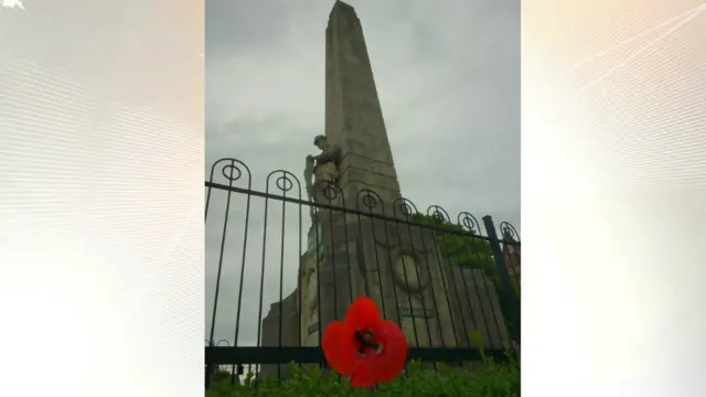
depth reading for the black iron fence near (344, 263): 489cm
